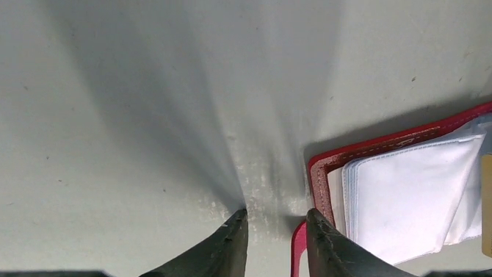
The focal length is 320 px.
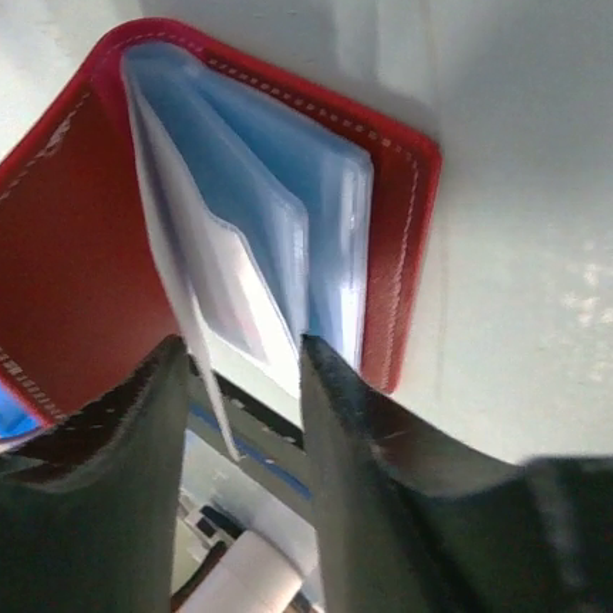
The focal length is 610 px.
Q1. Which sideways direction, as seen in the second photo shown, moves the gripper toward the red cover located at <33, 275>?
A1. left

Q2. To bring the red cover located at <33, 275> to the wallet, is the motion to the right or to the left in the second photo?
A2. right

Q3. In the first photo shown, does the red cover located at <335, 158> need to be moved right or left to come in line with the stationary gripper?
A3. left

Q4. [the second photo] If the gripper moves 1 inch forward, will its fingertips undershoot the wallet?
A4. no

